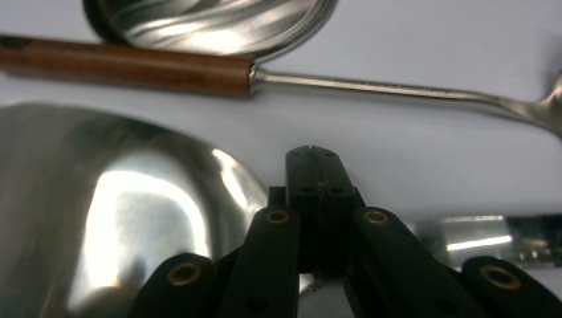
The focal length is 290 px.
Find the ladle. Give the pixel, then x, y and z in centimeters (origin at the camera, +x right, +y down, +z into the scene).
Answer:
(134,68), at (-6.4, -3.9, 12.5)

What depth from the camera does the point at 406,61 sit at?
0.472 feet

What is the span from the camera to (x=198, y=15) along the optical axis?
0.16 metres

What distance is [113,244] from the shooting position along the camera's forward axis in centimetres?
8.8

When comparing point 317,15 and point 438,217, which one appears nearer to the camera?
point 438,217

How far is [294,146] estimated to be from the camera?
4.85 inches

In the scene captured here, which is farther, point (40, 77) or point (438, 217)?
point (40, 77)

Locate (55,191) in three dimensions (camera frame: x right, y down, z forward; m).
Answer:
(-0.074, 0.011, 0.094)

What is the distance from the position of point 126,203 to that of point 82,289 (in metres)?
0.03

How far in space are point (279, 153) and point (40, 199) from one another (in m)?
0.08

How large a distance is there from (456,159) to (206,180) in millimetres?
102

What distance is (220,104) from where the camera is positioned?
0.434ft

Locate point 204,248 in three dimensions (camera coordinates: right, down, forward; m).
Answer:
(-0.023, 0.028, 0.088)

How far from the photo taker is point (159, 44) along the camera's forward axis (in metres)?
0.15

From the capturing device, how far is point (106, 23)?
0.15 metres

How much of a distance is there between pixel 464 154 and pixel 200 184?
0.355ft

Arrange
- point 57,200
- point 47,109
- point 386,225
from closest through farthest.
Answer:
point 386,225, point 57,200, point 47,109

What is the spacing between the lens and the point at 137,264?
8.6 centimetres
